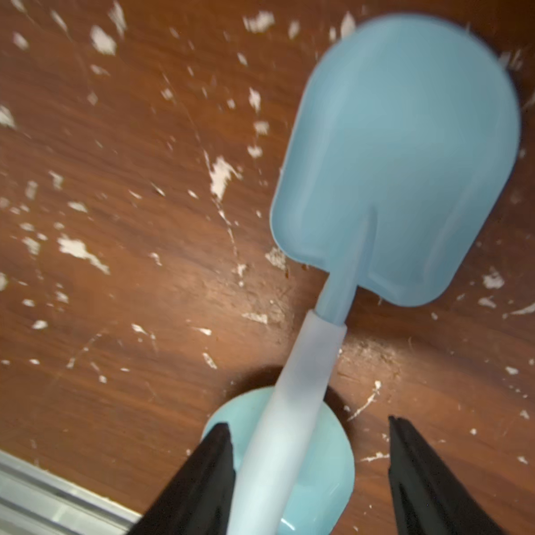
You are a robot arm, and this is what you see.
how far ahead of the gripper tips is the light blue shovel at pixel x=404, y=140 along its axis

About 77 mm.

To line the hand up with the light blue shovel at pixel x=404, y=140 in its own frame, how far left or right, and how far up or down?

Right: 43 mm; up: 76 mm.

